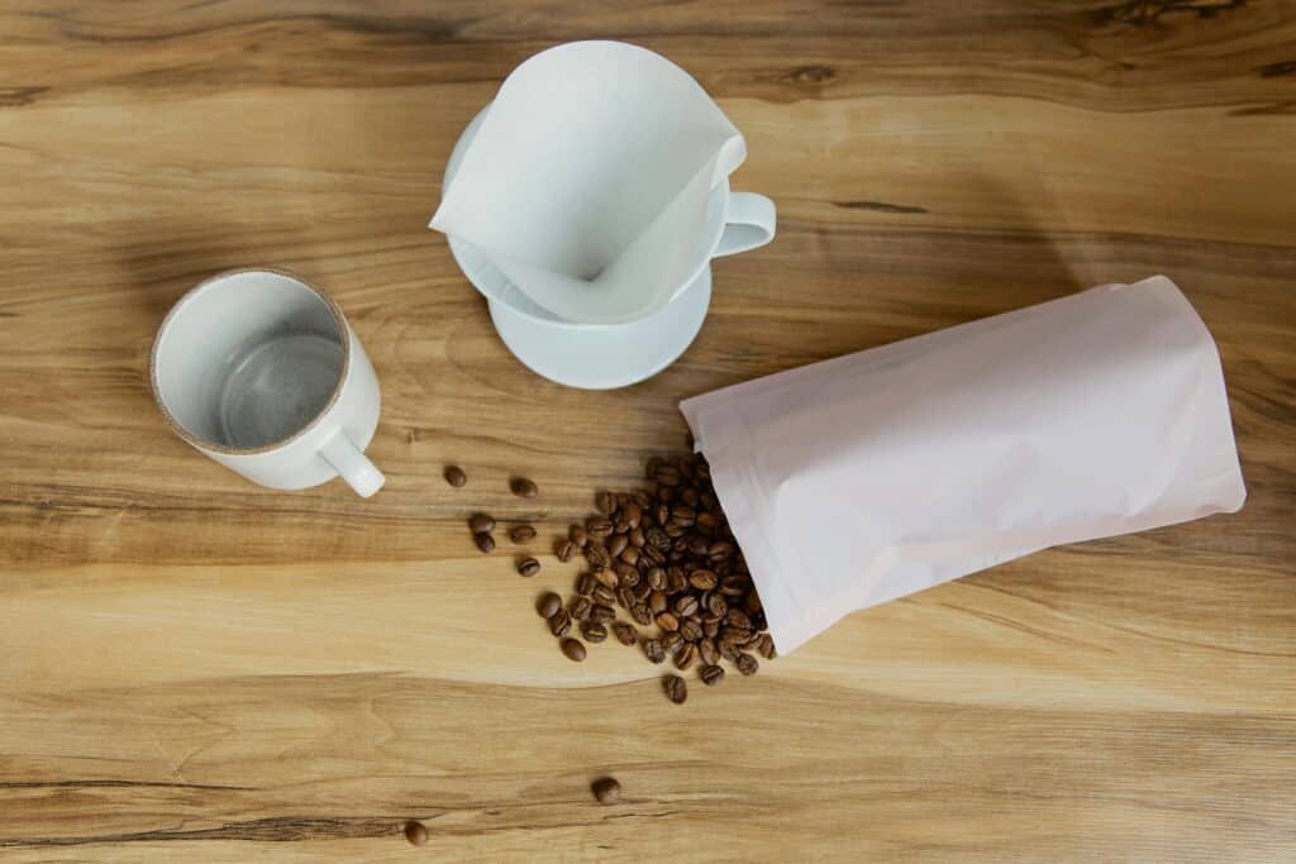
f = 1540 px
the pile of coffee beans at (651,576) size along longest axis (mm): 157
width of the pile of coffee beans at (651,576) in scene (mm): 100
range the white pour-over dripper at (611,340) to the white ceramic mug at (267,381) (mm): 149
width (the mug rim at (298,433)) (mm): 79
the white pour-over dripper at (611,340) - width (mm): 125
